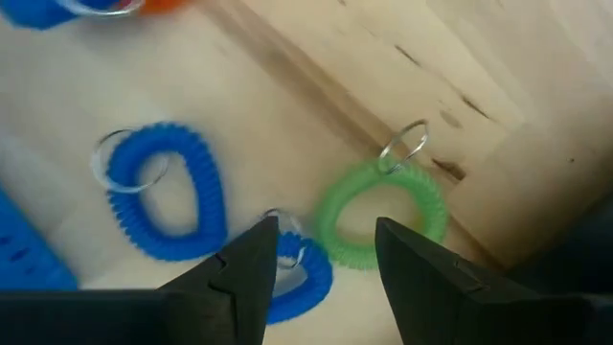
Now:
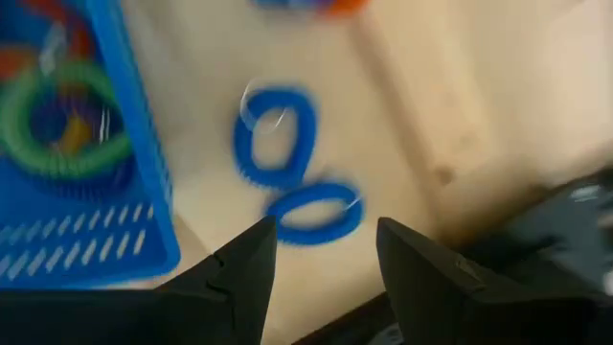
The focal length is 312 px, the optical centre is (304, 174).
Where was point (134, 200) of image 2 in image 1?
hidden
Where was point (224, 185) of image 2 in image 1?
[141, 268]
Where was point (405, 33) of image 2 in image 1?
out of view
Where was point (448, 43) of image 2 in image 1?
out of view
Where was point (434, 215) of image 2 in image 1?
[452, 235]
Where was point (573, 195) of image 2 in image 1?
out of view
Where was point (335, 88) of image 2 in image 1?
[224, 106]
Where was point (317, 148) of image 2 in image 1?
[234, 191]
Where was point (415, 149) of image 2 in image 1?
[380, 151]
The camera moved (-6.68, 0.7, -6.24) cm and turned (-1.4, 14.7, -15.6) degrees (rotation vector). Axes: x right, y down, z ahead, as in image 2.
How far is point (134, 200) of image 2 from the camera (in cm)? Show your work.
In image 1: hidden, so can't triangulate
Estimated depth ~ 16.3 cm
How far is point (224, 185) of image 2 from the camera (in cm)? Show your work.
In image 1: (141, 268)
Lens distortion: small
Without the rotation = (141, 268) rotated by (1.4, -14.7, 15.6) degrees = (-2, 209)
Shift in x = -2 - 224 = -226 px
Pixels from centre = -2 - 304 = -306 px
Depth = (focal length * move right - pixels from centre * move ahead) / shift = (312 * (-6.68) - (-306) * (-6.24)) / (-226) = (-2084.16 - 1909.44) / (-226) = -3993.6 / (-226) = 17.7 cm
